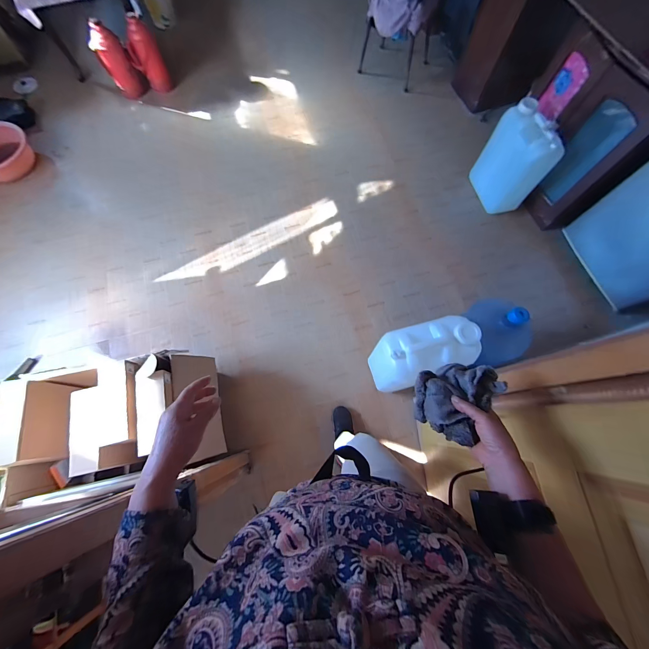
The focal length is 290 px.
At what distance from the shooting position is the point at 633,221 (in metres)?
1.280

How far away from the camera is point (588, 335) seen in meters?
1.450

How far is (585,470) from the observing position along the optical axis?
470 mm

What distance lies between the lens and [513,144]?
4.640 ft

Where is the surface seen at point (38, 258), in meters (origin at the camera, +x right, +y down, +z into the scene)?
(-1.576, -0.362, 1.571)

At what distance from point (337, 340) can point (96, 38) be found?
2.396 meters

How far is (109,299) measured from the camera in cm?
147.8

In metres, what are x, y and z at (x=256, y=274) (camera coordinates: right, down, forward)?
(-0.368, -0.267, 1.538)

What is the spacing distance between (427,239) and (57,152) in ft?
8.032

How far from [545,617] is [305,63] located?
113.27 inches

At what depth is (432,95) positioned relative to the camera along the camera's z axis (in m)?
2.023

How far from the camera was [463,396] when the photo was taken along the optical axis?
1.618ft

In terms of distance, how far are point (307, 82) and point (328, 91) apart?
18.8cm

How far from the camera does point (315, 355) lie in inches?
56.00

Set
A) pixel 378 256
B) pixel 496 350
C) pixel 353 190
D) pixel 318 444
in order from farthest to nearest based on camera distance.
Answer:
pixel 353 190, pixel 378 256, pixel 318 444, pixel 496 350

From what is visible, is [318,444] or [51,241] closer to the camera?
[318,444]

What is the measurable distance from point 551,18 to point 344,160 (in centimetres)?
111.3

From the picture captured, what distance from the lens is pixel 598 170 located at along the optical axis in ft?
4.295

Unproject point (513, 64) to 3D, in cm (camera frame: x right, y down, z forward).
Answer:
(106.4, -146.3, 160.8)

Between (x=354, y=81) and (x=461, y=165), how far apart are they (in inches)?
39.45

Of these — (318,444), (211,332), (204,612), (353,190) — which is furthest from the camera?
(353,190)

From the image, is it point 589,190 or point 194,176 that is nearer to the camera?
point 589,190

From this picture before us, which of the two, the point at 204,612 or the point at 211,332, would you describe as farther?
the point at 211,332
